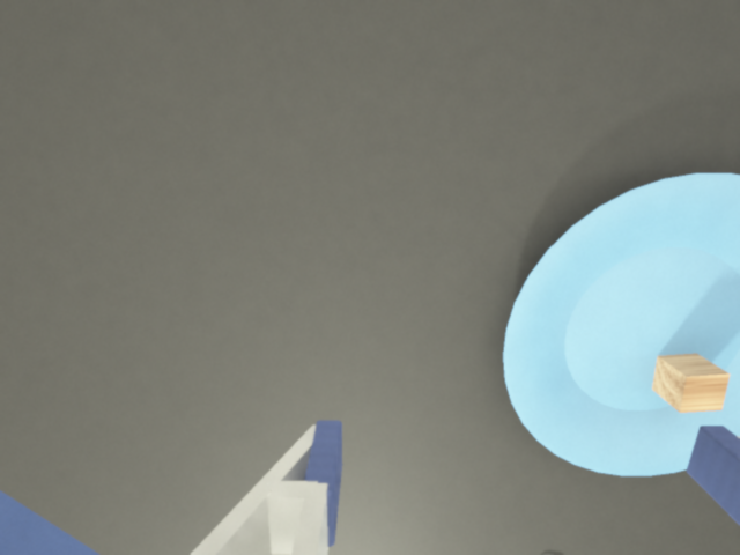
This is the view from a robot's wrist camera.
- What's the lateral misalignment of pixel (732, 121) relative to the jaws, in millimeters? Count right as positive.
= +166
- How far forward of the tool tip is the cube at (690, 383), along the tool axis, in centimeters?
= 13.6
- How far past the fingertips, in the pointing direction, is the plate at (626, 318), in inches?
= 6.3
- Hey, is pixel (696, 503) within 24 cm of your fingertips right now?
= No
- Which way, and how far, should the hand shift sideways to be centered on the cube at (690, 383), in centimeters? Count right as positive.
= +15.7
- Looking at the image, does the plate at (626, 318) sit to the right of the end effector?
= Yes
